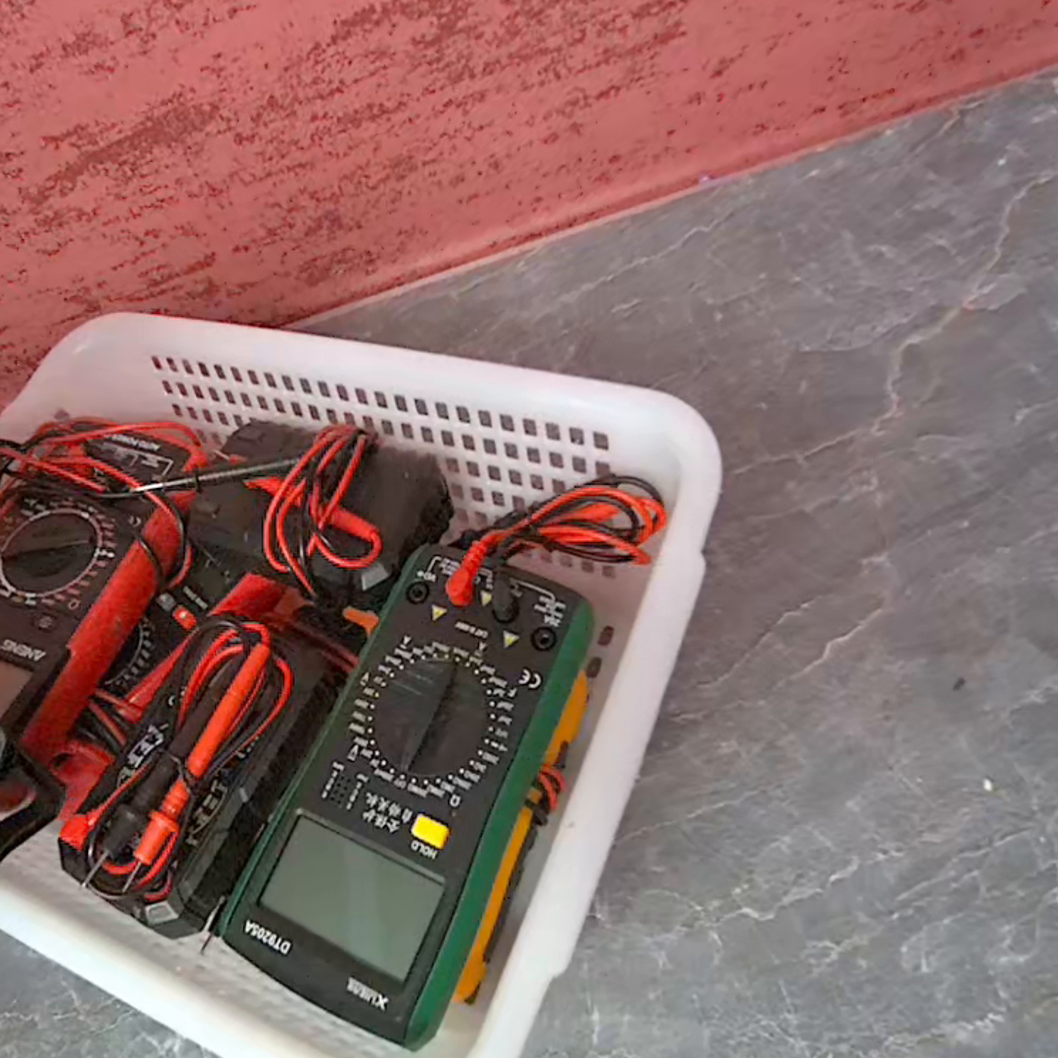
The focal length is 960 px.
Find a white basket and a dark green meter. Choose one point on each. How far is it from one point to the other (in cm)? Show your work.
White basket: at (525, 433), depth ≈ 40.2 cm
Dark green meter: at (364, 912), depth ≈ 34.1 cm
Offset across the image ≈ 18.4 cm
Depth offset = 40.2 - 34.1 = 6.1 cm
Distance = √(offset across the image² + depth offset²) = √(18.4² + 6.1²) = 19.4 cm
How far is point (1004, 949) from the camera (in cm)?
34.6
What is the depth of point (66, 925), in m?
0.344
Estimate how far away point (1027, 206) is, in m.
0.477
